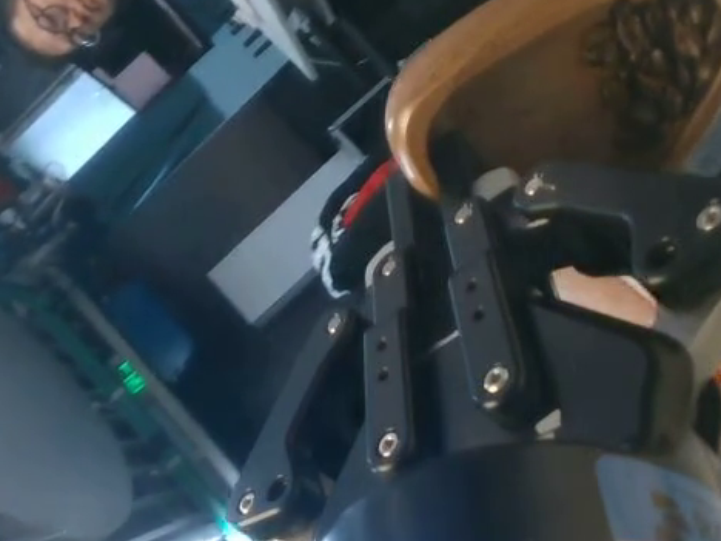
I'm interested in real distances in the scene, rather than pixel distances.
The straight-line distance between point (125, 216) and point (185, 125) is 50 centimetres.
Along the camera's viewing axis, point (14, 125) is 391 centimetres out.
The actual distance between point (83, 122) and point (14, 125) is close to 28 centimetres.
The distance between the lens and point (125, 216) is 425 centimetres.
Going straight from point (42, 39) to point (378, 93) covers 254 centimetres.
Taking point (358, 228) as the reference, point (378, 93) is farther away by 172 centimetres.
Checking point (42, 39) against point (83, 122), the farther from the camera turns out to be point (83, 122).
